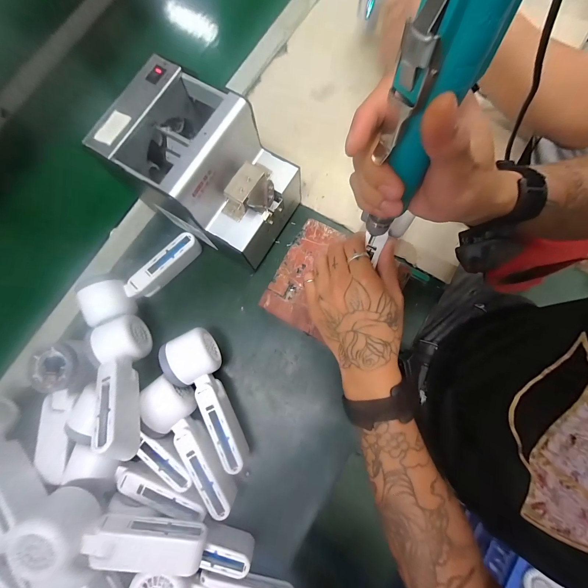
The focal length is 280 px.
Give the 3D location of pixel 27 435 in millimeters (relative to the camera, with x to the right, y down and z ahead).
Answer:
(-332, 176, 349)

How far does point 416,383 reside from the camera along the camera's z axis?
0.470 m

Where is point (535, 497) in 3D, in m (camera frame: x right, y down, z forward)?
(0.199, 0.168, 0.231)

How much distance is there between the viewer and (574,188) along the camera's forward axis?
254 mm

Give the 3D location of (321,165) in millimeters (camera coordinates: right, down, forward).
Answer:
(40, -191, 415)

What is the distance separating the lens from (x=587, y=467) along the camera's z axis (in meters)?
0.196

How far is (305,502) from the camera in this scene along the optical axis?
1.096 ft

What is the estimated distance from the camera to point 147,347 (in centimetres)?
35.1

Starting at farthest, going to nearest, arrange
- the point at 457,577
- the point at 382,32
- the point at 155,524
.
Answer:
the point at 382,32 → the point at 155,524 → the point at 457,577

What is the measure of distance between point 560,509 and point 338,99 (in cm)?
53.0

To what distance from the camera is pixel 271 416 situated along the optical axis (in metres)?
0.355

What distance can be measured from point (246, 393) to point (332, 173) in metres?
0.329

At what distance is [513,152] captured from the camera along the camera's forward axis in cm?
41.2

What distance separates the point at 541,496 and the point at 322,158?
44.2 cm

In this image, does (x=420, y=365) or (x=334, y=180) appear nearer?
(x=334, y=180)

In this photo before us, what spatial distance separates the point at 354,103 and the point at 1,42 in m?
1.313

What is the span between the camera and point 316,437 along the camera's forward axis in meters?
0.350

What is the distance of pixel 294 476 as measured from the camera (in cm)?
34.2

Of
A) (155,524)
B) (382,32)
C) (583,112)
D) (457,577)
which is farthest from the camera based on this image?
(382,32)

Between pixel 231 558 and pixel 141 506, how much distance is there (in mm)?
110

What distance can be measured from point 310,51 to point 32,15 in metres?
1.138

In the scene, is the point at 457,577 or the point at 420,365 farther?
the point at 420,365

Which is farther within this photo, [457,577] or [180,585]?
[180,585]
